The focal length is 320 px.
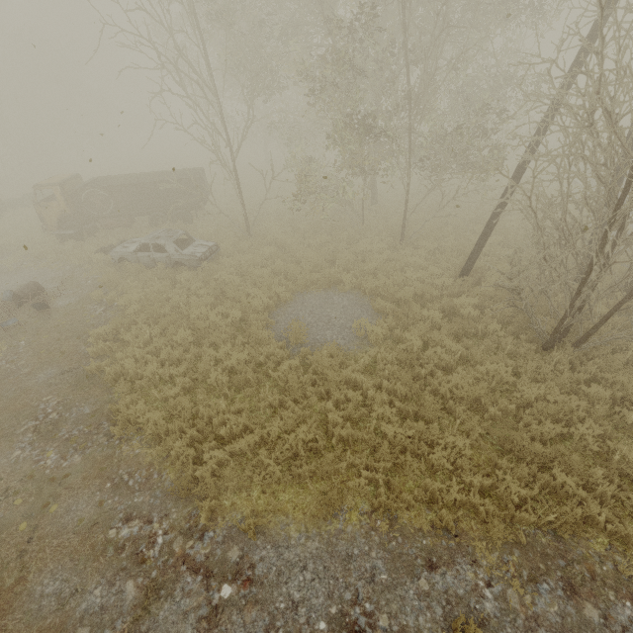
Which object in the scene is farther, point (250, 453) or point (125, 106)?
point (125, 106)

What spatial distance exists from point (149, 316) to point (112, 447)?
179 inches

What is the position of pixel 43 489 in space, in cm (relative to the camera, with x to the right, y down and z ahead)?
(-515, 325, 596)

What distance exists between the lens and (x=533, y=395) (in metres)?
6.44

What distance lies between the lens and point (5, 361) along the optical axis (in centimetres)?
906

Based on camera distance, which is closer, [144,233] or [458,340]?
[458,340]

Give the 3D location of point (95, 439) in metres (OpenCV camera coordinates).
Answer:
(-4.74, 2.64, 6.79)

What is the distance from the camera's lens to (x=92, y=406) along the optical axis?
7523 millimetres

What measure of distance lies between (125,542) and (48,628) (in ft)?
3.79

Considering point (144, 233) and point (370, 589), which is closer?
point (370, 589)

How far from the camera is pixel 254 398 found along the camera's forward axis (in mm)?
7379

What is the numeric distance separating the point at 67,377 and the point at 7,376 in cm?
176

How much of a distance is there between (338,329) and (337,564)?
5740 millimetres

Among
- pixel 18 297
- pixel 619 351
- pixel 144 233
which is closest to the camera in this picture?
pixel 619 351

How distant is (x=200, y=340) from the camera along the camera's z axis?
9.12 m

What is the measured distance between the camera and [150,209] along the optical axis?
54.2 ft

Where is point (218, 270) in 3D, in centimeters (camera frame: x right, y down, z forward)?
(-380, -177, 1221)

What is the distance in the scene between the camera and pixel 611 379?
672 cm

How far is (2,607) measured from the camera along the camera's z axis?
457 cm

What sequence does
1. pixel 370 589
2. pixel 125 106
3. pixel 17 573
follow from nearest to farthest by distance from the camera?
1. pixel 370 589
2. pixel 17 573
3. pixel 125 106

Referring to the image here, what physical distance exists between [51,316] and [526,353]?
48.2 ft

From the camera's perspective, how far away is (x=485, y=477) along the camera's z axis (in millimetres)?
5227
